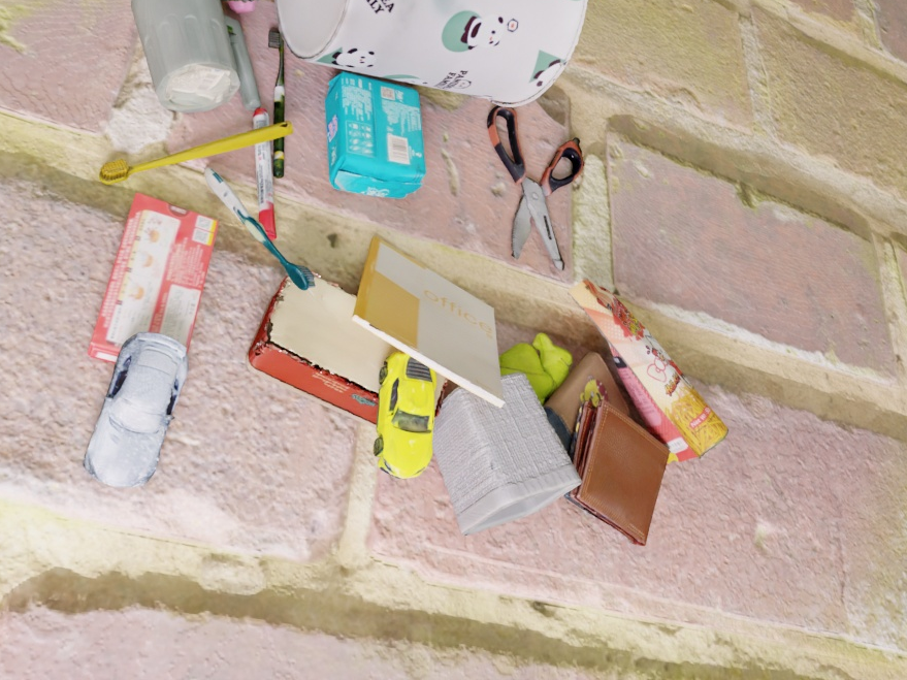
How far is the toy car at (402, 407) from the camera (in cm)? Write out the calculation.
Edges: (412, 357), (400, 478)
Real size ≈ 9.9 cm
Apparent size = √((412 - 400)² + (478 - 357)²) = 122 px
Focal length ≈ 950 px
Depth = focal length × real size / apparent size = 950 × 9.9 / 122 = 77.1 cm
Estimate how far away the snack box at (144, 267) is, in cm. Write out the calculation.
Edges: (160, 200), (113, 363)
Real size ≈ 14.3 cm
Apparent size = √((160 - 113)² + (363 - 200)²) = 170 px
Depth = focal length × real size / apparent size = 950 × 14.3 / 170 = 79.9 cm
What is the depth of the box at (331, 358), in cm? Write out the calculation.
Edges: (263, 314), (381, 369)
Real size ≈ 11.4 cm
Apparent size = √((381 - 263)² + (369 - 314)²) = 130 px
Depth = focal length × real size / apparent size = 950 × 11.4 / 130 = 83.3 cm
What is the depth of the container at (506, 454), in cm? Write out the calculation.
Edges: (457, 388), (506, 522)
Real size ≈ 12.7 cm
Apparent size = √((506 - 457)² + (522 - 388)²) = 143 px
Depth = focal length × real size / apparent size = 950 × 12.7 / 143 = 84.4 cm
